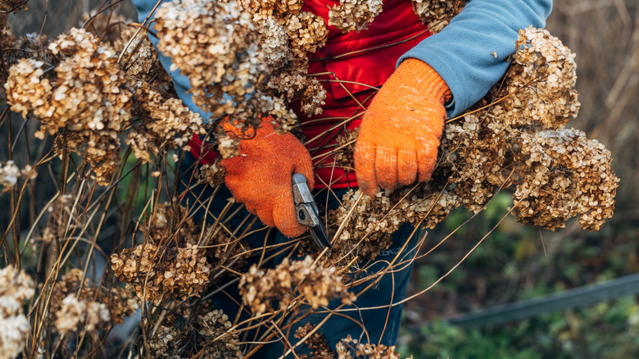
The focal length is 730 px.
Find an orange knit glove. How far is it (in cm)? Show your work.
Position in the image: (401, 129)
Edges: (373, 193), (428, 65)
Apparent span = sqrt((428 - 373)^2 + (193 - 65)^2) = 139 px
Physical span: about 14.8 cm
Depth = focal length * physical span / apparent span = 730 * 14.8 / 139 = 77.7 cm
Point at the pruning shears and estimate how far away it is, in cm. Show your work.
Position in the image: (308, 211)
Edges: (293, 174), (323, 249)
Apparent span = sqrt((323 - 293)^2 + (249 - 174)^2) = 81 px
Physical span: about 9.0 cm
Depth = focal length * physical span / apparent span = 730 * 9.0 / 81 = 81.1 cm
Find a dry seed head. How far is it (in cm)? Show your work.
Position in the image: (289, 283)
Edges: (240, 288), (342, 283)
Apparent span = sqrt((342 - 240)^2 + (288 - 283)^2) = 102 px
Physical span: about 9.1 cm
Depth = focal length * physical span / apparent span = 730 * 9.1 / 102 = 65.1 cm
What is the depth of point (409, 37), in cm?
90.4
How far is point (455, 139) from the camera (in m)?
0.786
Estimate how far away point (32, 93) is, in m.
0.647
